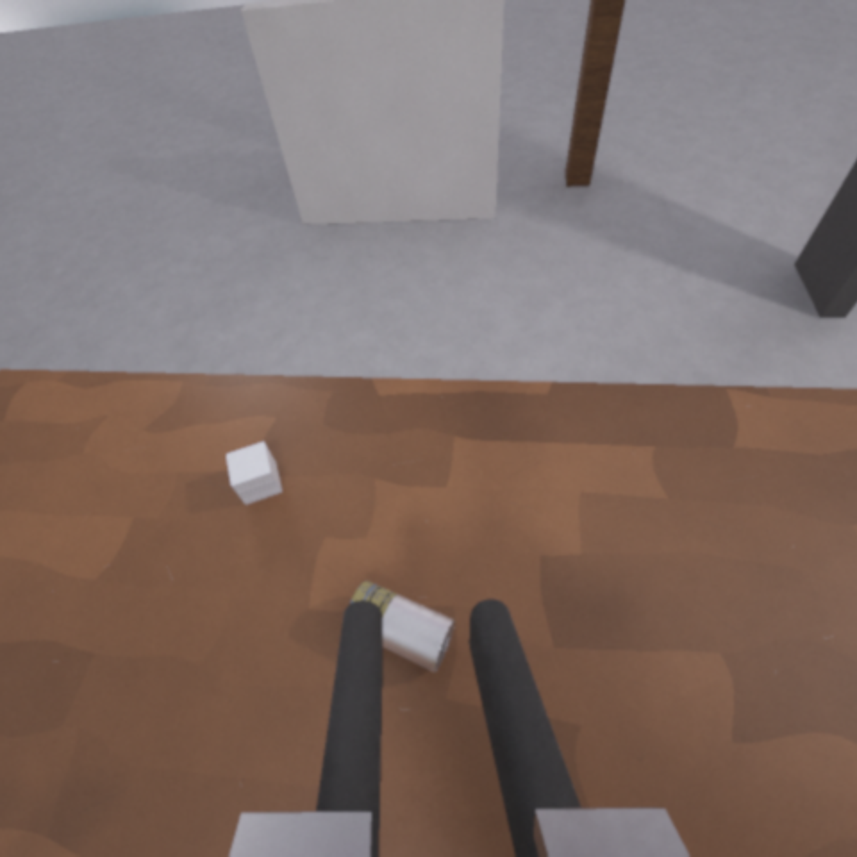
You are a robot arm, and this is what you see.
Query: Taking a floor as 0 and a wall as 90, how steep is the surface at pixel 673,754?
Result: around 0°
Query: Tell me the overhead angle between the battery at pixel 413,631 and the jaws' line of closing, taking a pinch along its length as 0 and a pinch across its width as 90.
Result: around 27°
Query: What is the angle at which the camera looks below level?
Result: around 54°
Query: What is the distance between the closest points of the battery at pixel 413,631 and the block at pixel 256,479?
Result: around 90 mm
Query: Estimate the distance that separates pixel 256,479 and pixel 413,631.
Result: around 132 mm
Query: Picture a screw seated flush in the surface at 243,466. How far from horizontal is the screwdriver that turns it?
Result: around 90°
